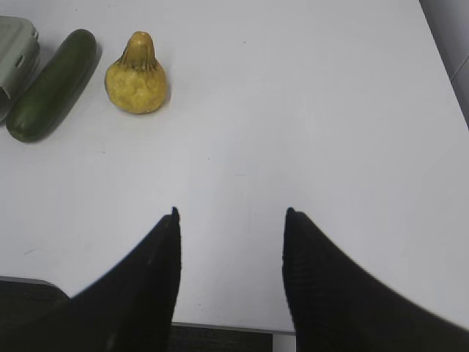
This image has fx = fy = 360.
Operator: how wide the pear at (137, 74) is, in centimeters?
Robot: 6.4 centimeters
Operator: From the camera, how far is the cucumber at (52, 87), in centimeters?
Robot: 39.6 centimeters
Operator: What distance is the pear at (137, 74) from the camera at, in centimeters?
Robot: 38.4 centimeters
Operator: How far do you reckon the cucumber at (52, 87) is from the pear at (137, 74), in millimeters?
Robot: 97 millimeters
